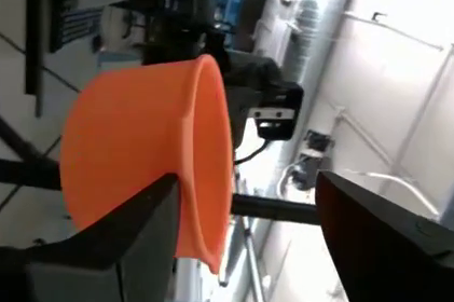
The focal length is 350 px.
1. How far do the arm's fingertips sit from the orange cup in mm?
Something like 41 millimeters.
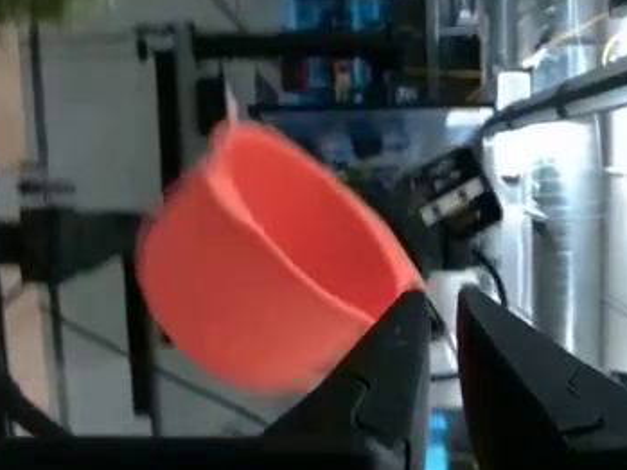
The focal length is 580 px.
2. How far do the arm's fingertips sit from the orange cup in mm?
Something like 65 millimeters.
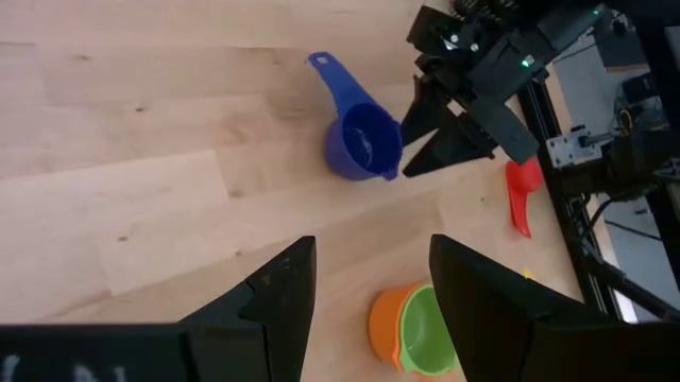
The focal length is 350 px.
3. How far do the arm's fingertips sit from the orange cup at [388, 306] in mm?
Something like 240 millimeters.
